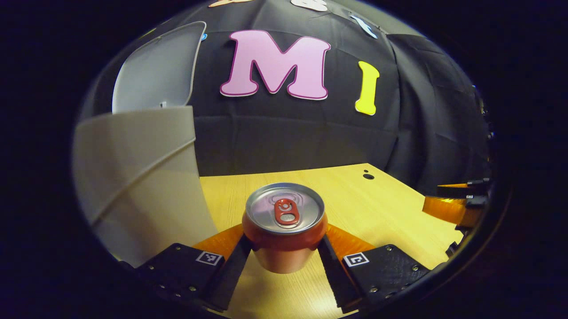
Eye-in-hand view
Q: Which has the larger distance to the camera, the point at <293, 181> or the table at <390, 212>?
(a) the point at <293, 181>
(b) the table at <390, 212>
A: (a) the point at <293, 181>
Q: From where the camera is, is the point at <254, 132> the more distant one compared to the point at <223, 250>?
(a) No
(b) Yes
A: (b) Yes
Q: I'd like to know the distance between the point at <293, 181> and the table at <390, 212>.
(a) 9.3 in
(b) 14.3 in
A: (b) 14.3 in
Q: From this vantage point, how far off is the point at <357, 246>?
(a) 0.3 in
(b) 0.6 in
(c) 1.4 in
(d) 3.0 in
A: (d) 3.0 in
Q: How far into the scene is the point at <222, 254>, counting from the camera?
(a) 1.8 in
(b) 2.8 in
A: (b) 2.8 in
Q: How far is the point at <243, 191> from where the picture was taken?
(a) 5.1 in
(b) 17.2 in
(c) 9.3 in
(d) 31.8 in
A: (b) 17.2 in
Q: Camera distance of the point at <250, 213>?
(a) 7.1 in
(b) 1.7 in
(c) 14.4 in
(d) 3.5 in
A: (d) 3.5 in
